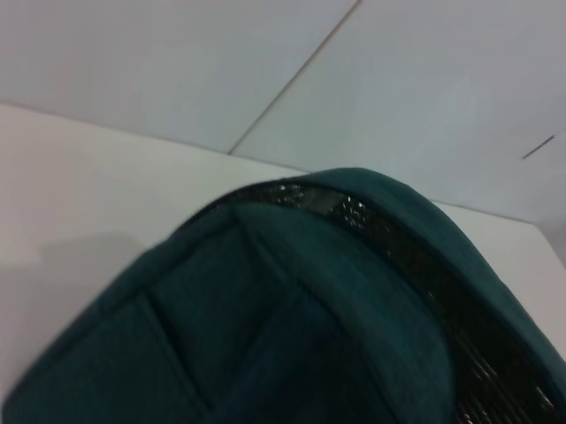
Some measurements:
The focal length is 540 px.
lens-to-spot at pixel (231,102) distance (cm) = 39.8
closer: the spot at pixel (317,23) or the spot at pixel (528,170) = spot at pixel (317,23)
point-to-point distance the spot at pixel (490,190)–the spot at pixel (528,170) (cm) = 4.8
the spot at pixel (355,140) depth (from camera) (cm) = 49.0
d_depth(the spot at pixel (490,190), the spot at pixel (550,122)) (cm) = 10.0
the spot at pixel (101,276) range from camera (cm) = 30.4
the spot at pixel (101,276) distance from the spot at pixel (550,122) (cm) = 49.3
